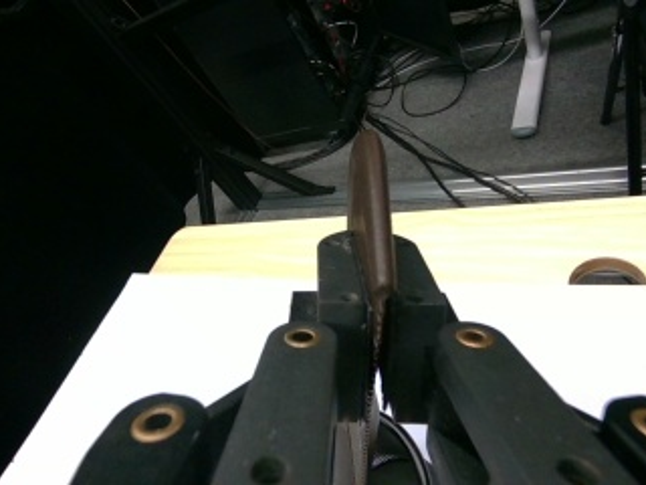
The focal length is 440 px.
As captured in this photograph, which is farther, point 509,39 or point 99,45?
point 509,39

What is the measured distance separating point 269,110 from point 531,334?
1.48m

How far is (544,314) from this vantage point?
304 mm

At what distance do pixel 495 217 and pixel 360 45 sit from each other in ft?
5.49

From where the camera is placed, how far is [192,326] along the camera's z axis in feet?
1.55

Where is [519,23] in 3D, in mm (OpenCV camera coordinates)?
(756, -840, 1665)

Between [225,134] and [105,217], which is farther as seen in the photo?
[225,134]

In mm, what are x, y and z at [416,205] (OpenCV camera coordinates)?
(290, -115, 1353)

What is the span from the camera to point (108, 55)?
1.24 metres

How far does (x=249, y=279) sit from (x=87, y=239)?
1037mm

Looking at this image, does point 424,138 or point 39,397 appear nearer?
point 39,397

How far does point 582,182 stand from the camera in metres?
1.12

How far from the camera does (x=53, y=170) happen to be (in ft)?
4.02

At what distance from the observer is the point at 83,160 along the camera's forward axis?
51.37 inches

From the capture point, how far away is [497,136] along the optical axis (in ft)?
4.46

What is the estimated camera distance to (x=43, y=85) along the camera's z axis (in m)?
1.20

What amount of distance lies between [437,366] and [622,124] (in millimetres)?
1391
